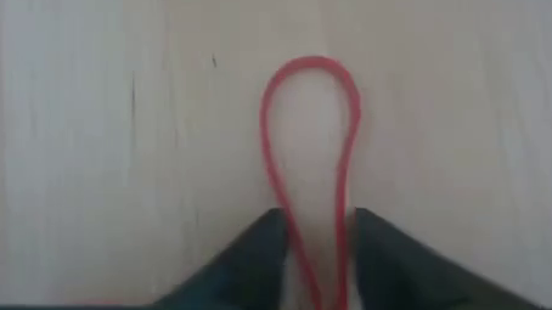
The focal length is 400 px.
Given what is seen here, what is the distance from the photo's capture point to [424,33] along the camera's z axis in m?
0.09

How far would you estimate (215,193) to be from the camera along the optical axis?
77 millimetres

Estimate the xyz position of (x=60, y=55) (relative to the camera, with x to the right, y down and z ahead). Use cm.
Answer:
(-4.4, -2.0, 8.0)

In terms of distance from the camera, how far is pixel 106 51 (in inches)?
3.18

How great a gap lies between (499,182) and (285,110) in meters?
0.05

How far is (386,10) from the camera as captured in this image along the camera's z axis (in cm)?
8.6

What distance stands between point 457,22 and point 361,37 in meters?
0.02

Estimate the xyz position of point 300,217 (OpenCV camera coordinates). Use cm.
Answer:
(0.5, 1.2, 7.8)

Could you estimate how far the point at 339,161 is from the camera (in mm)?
80

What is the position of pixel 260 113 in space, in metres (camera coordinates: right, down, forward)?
(-0.003, -0.008, 0.080)

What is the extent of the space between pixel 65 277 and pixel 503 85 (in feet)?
0.33

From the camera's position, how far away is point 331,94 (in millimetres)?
82

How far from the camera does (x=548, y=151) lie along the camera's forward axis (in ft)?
0.28

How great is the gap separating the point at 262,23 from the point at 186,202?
40 mm

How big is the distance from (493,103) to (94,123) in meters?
0.08

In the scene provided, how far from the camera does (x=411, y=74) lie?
85 millimetres

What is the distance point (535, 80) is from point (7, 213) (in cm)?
11.3

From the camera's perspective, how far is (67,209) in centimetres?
7.5
